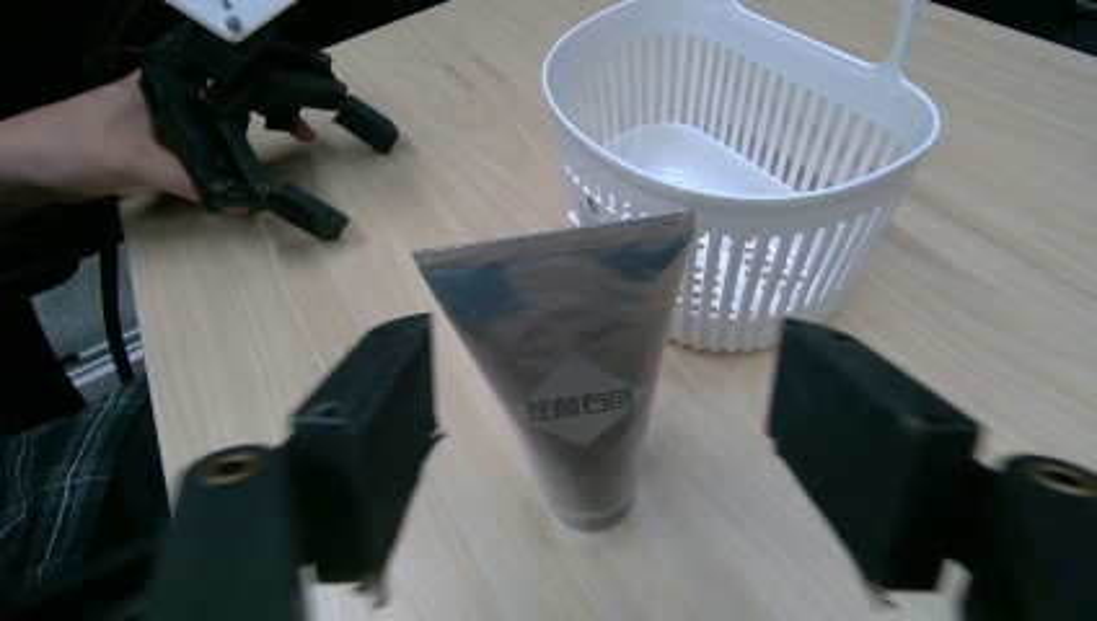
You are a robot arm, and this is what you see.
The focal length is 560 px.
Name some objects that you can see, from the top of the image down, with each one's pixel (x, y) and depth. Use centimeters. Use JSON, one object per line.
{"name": "white plastic basket", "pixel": [792, 153], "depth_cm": 26.9}
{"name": "silver squeeze tube", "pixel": [567, 329], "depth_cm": 13.6}

